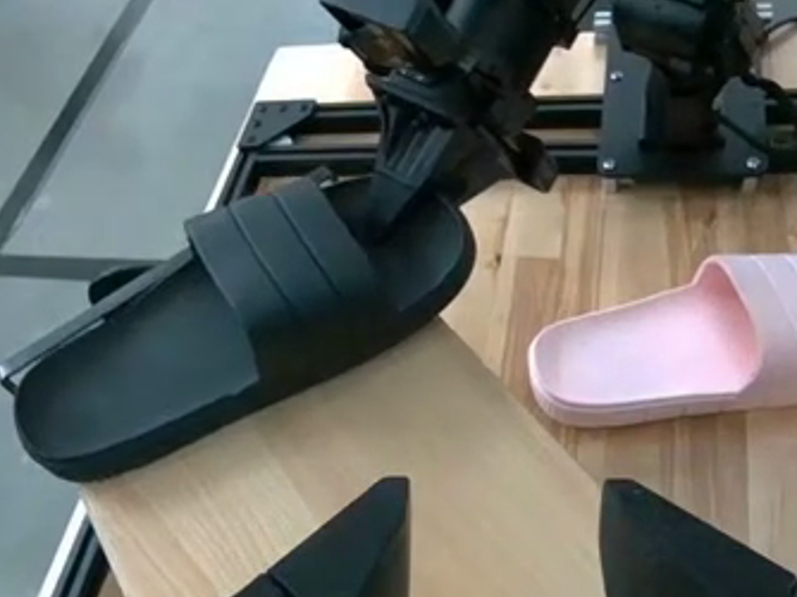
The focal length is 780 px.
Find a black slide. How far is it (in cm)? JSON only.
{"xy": [218, 330], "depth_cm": 37.5}
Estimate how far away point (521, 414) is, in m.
0.358
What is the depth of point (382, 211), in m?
0.386
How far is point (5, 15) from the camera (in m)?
2.785
